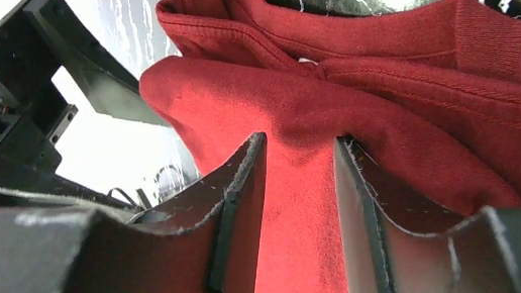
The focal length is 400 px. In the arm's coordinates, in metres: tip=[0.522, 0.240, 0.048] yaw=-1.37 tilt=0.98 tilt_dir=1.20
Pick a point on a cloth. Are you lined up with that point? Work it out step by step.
Cloth: pixel (485, 108)
Going straight down, the gripper lands at: (299, 139)
Offset right in the picture ≈ 0.058 m
Offset up in the picture ≈ 0.029 m
Picture right, in the arm's axes = (cos(yaw), sin(yaw)) = (cos(-1.37), sin(-1.37)) = (0.199, -0.980)
Picture up, in the arm's axes = (-sin(yaw), cos(yaw)) = (0.980, 0.199)
Move = offset right · picture right + offset up · picture up = 0.058 · (0.199, -0.980) + 0.029 · (0.980, 0.199) = (0.040, -0.051) m
Target = tip + move = (0.522, 0.240) + (0.040, -0.051) = (0.562, 0.189) m
Length of the move = √(0.040² + (-0.051)²) = 0.065 m
Lined up (within 0.02 m)? 0.065 ≥ 0.02, so no
